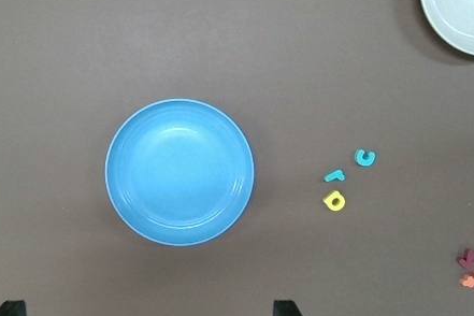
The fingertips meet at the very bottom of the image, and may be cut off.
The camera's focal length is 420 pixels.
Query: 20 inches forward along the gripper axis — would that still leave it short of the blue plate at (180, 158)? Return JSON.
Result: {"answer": false}
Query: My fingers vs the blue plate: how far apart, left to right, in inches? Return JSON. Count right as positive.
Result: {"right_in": 0.5}
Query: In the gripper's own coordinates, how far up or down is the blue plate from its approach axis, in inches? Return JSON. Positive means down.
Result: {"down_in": -0.7}
